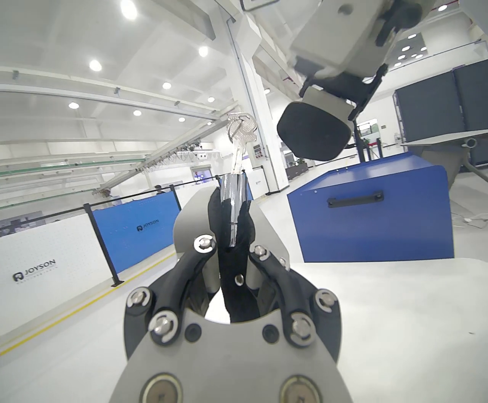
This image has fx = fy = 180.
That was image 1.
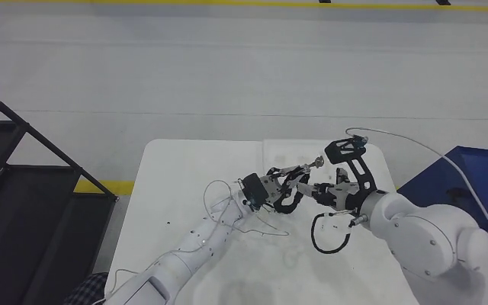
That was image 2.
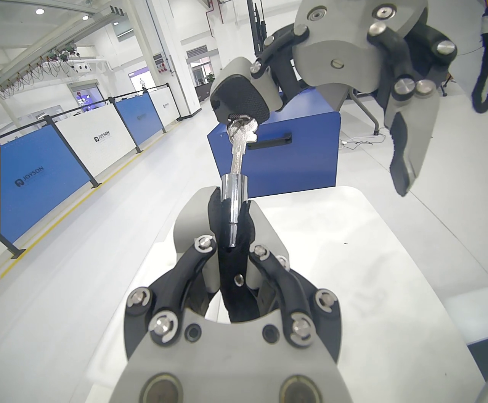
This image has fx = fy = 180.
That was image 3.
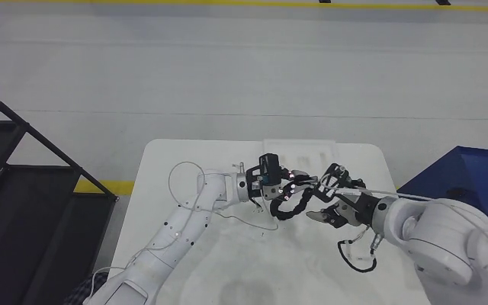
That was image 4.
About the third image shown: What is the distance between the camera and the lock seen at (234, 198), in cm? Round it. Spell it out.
twelve centimetres
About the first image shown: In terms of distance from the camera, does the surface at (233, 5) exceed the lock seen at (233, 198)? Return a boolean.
true
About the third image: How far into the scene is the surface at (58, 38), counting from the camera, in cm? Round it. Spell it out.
three hundred seventy-two centimetres
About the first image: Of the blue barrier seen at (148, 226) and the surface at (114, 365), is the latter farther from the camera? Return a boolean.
false
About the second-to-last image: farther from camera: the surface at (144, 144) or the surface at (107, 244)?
the surface at (144, 144)
